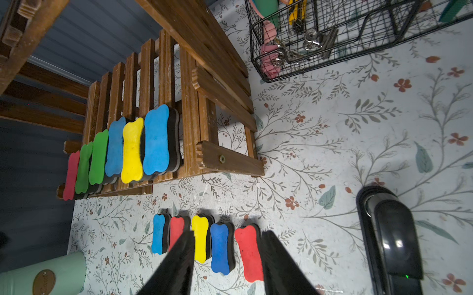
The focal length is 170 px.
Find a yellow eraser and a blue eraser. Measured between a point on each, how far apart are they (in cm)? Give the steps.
Yellow eraser: pixel (132, 171), depth: about 19.2 cm
Blue eraser: pixel (220, 229), depth: about 28.5 cm
Difference in the image plane: about 14.6 cm
Depth difference = 28.5 - 19.2 = 9.3 cm
Distance = sqrt(difference in the image plane^2 + depth difference^2) = sqrt(14.6^2 + 9.3^2) = 17.3 cm
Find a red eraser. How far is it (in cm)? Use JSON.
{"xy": [73, 165], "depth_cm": 27.0}
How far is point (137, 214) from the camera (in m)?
0.428
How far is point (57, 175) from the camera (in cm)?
60.2
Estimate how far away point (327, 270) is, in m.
0.224
